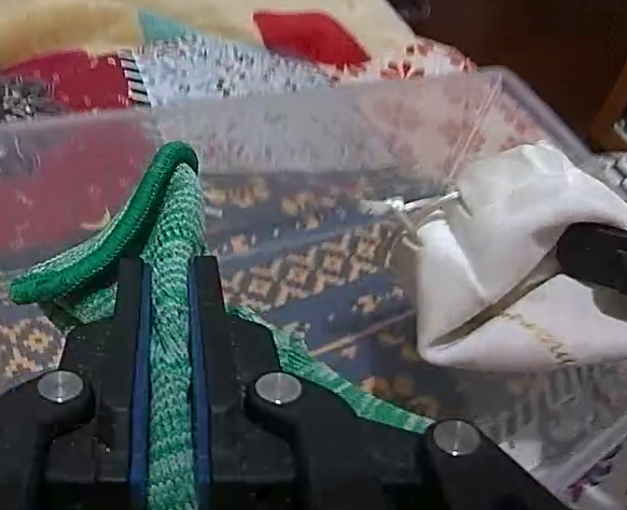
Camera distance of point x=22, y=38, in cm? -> Around 33.9 cm.
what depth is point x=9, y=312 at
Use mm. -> It's roughly 195 mm from the lens.
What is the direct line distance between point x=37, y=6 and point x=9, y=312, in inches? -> I get 10.6 in.
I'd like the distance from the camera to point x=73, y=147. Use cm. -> Estimated at 17.3 cm.
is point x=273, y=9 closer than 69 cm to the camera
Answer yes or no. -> yes
